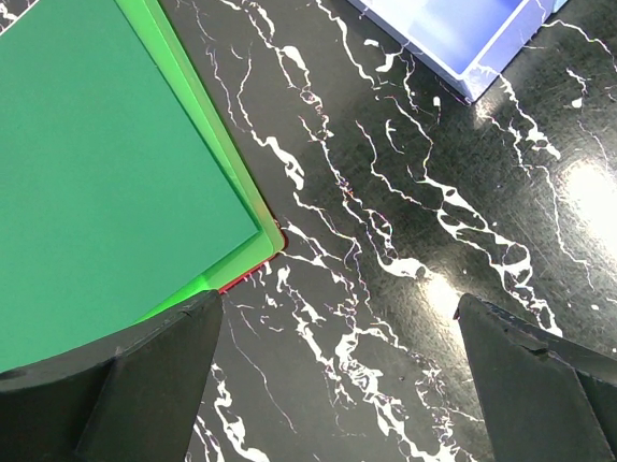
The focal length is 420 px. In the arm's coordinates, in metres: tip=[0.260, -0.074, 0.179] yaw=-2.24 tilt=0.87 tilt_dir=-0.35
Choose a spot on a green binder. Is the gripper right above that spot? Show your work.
Green binder: pixel (134, 211)
Where the gripper would land: (423, 262)
Error right in the image ≈ -0.249 m
Error up in the image ≈ 0.035 m
Image right, in the arm's axes = (cos(yaw), sin(yaw)) = (cos(-2.24), sin(-2.24)) = (-0.620, -0.784)
Image up, in the arm's axes = (-sin(yaw), cos(yaw)) = (0.784, -0.620)
Move = error right · image right + error up · image up = -0.249 · (-0.620, -0.784) + 0.035 · (0.784, -0.620) = (0.182, 0.174) m
New position = tip + move = (0.260, -0.074) + (0.182, 0.174) = (0.442, 0.100) m
Distance to move = √(0.182² + 0.174²) = 0.252 m
Lined up (within 0.02 m)? 0.252 ≥ 0.02, so no
